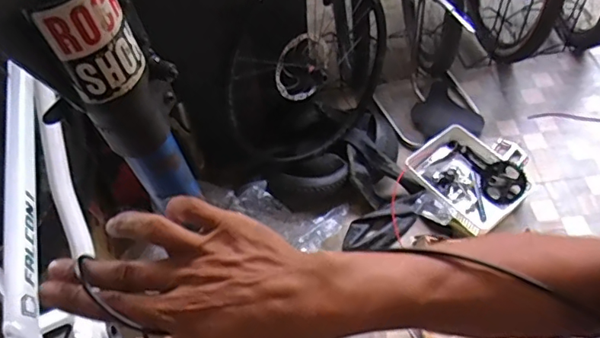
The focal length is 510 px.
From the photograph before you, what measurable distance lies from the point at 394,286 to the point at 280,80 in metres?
1.176

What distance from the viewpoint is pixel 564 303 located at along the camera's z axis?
0.354 meters

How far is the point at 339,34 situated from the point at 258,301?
1.716 meters

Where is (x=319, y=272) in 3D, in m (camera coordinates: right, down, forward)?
(0.013, 0.069, 0.341)

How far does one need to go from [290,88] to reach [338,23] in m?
0.537

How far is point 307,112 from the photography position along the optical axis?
1631mm

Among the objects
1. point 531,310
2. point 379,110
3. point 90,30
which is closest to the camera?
point 90,30

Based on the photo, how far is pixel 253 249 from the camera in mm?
352

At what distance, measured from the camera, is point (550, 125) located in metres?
1.751

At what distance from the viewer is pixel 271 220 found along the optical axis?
4.909 feet

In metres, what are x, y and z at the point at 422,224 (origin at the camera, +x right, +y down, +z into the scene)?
(0.371, 0.167, 1.552)

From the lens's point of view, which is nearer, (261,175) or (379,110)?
(261,175)

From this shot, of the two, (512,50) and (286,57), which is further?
(512,50)

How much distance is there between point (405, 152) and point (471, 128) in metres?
0.250

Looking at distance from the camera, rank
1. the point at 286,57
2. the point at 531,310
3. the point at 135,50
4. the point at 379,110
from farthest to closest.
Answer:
the point at 379,110
the point at 286,57
the point at 531,310
the point at 135,50

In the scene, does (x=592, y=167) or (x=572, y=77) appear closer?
(x=592, y=167)

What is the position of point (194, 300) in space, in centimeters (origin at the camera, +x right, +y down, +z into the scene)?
(-6.8, 8.5, 33.2)

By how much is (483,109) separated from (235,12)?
3.293 feet

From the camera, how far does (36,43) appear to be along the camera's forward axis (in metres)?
0.277

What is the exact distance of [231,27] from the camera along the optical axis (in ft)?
4.077

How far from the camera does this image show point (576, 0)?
83.47 inches

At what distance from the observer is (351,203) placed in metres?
1.569

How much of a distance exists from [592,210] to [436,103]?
23.49 inches
